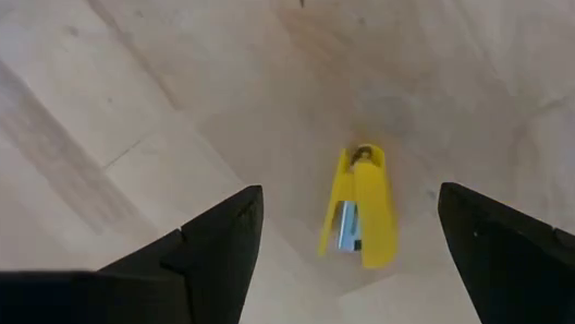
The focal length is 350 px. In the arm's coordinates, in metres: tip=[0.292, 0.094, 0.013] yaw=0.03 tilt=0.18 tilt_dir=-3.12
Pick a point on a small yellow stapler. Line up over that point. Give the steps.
Small yellow stapler: pixel (361, 206)
Where the gripper would land: (350, 196)
Offset right in the picture ≈ 0.004 m
Offset up in the picture ≈ -0.004 m
Picture right, in the arm's axes = (cos(yaw), sin(yaw)) = (cos(0.03), sin(0.03)) = (1.000, 0.030)
Picture up, in the arm's axes = (-sin(yaw), cos(yaw)) = (-0.030, 1.000)
Move = offset right * picture right + offset up * picture up = 0.004 * (1.000, 0.030) + (-0.004) * (-0.030, 1.000) = (0.004, -0.004) m
New position = tip + move = (0.292, 0.094) + (0.004, -0.004) = (0.296, 0.090) m
Length of the move = sqrt(0.004^2 + (-0.004)^2) = 0.006 m
Lined up to begin with (within 0.02 m)? 0.006 < 0.02, so yes
